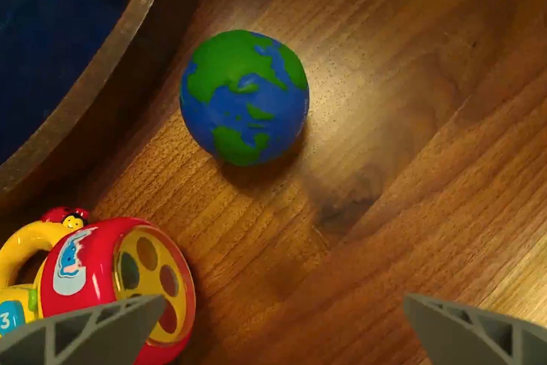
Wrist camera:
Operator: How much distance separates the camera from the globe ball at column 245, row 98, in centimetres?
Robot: Close to 15.2cm.
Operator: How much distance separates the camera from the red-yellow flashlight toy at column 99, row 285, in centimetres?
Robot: Close to 14.3cm.
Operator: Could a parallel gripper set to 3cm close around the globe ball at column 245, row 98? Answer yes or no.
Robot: no
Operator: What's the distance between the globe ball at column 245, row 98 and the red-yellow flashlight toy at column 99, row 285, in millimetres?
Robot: I get 97mm.
